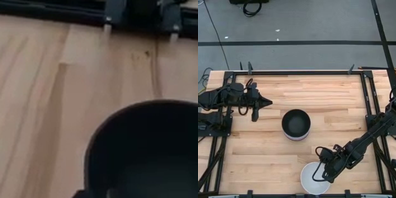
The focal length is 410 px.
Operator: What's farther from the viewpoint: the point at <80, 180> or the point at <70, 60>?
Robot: The point at <70, 60>
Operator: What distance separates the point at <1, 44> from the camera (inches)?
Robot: ~24.7 inches
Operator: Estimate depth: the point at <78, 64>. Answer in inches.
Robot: ~24.1 inches
